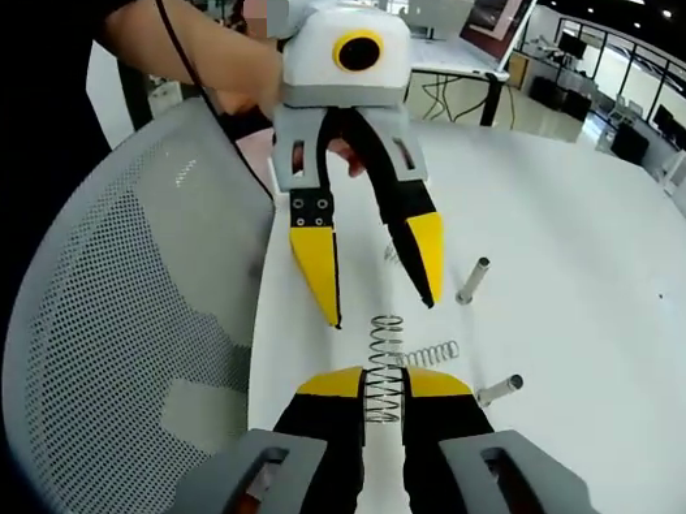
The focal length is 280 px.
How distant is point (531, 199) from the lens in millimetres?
350

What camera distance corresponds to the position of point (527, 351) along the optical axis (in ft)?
0.678

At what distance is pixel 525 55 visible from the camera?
2.988 metres

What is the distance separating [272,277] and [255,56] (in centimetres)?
20.6

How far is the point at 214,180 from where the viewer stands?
0.824 feet

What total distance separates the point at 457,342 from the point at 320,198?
175 millimetres

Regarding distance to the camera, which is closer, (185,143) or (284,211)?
(185,143)

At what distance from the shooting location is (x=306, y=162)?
141mm

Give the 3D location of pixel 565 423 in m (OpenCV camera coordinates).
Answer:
(0.194, 0.156, 0.153)

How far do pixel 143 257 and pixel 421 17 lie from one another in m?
5.520

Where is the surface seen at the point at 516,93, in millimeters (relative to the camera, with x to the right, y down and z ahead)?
(2834, -2789, 3369)

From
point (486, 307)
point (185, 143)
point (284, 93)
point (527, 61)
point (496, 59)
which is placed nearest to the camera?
point (284, 93)

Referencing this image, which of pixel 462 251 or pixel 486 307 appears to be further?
pixel 462 251

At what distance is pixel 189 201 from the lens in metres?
0.220

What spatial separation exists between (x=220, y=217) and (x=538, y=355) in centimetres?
33.9

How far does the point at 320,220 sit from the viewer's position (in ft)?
0.439

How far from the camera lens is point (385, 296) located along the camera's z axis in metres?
0.255

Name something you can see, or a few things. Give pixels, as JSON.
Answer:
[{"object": "mesh chair", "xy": [128, 332]}]
